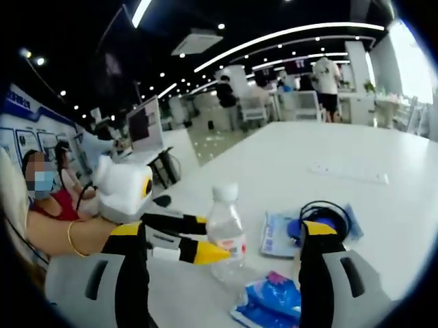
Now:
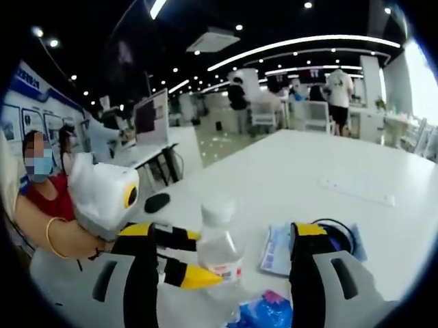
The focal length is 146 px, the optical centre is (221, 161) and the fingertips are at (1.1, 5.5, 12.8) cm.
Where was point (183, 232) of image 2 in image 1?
[193, 218]
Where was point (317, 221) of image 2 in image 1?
[311, 204]
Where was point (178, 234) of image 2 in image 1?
[188, 221]
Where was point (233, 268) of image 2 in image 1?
[239, 243]
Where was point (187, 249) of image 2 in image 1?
[197, 233]
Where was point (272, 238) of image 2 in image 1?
[269, 223]
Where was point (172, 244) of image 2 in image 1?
[183, 230]
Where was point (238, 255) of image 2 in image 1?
[242, 230]
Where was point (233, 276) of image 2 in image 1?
[239, 253]
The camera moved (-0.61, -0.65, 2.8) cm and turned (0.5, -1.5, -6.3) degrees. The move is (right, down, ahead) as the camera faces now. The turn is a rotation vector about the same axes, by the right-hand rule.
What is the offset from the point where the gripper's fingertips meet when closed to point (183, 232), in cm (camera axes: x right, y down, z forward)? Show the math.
In image 1: (193, 218)
Lens distortion: too large to triangulate
Estimated depth ≈ 17.9 cm
Right of the camera ≈ -5.3 cm
Down from the camera ≈ 9.8 cm
From the fingertips = (right, down, depth) - fingertips = (-5.3, 9.8, 17.9) - (1.1, 5.5, 12.8) = (-6.4, 4.3, 5.1) cm
Between the fingers? no
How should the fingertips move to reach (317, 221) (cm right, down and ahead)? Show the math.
In image 1: (311, 204)
Lens distortion: too large to triangulate
Estimated depth ≈ 25.3 cm
Right of the camera ≈ 21.5 cm
Down from the camera ≈ 13.5 cm
From the fingertips = (right, down, depth) - fingertips = (21.5, 13.5, 25.3) - (1.1, 5.5, 12.8) = (20.4, 8.0, 12.5) cm
Between the fingers? no
